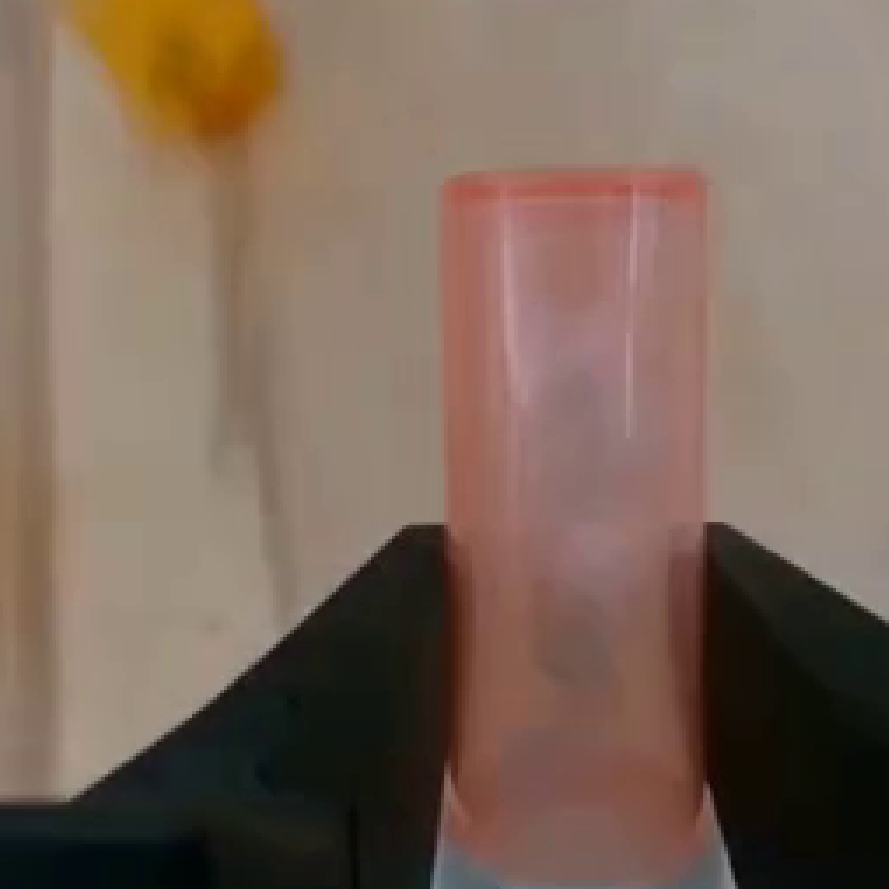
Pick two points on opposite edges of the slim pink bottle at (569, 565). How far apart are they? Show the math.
Physical size: about 2.0 cm
Edge pixels: (453, 568), (701, 563)
Size in pixels = sqrt((701 - 453)^2 + (568 - 563)^2) = 248 px
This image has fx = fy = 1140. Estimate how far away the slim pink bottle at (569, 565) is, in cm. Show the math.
Distance = focal length * physical size / size in pixels = 1140 * 2.0 / 248 = 9.2 cm
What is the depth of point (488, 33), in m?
0.258
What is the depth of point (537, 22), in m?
0.256
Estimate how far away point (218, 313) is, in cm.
23.9
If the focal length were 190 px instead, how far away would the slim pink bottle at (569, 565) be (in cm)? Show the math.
Distance = focal length * physical size / size in pixels = 190 * 2.0 / 248 = 1.5 cm
